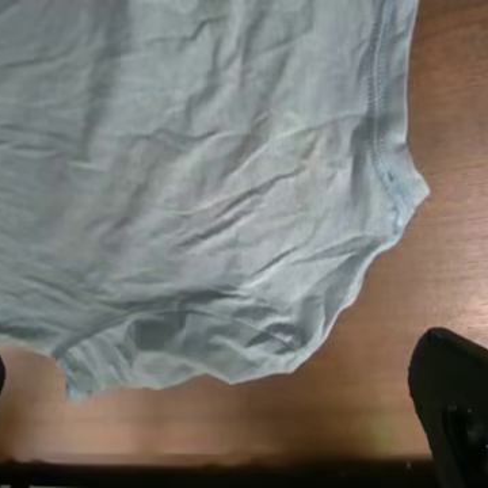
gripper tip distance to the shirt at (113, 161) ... 9 inches
